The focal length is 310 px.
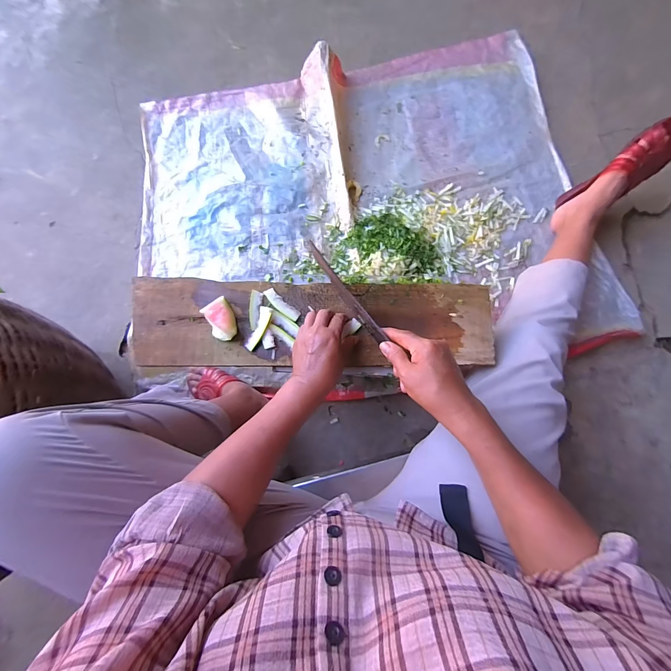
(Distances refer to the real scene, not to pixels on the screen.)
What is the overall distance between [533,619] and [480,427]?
16.3cm

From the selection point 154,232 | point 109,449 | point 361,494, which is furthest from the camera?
point 154,232

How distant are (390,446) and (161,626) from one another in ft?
1.79

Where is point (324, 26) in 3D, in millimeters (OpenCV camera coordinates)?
(-33, -907, 923)

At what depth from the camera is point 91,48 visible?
967 mm

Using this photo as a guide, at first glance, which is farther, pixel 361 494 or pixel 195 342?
pixel 195 342

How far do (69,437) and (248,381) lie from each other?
41.7 centimetres

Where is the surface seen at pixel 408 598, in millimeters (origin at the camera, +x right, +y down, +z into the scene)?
(49, 178, 213)

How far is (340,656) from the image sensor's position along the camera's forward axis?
0.19m

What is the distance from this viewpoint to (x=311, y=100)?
0.83 metres

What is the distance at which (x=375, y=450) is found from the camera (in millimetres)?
697

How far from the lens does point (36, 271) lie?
822mm

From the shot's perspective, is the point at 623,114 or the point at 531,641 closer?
the point at 531,641

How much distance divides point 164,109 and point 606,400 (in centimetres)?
135.0

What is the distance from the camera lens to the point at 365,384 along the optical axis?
707 mm

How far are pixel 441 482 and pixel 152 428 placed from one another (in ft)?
1.23

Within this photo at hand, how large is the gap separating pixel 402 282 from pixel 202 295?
1.170ft

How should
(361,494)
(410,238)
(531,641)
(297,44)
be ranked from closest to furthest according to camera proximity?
(531,641) < (361,494) < (410,238) < (297,44)

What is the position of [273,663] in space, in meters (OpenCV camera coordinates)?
(-0.036, 0.194, 0.186)

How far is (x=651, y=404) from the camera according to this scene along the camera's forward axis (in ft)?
2.25

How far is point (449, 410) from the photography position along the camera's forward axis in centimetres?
34.5

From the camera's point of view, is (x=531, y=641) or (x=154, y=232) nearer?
(x=531, y=641)

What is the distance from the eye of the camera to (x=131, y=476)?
32.1cm
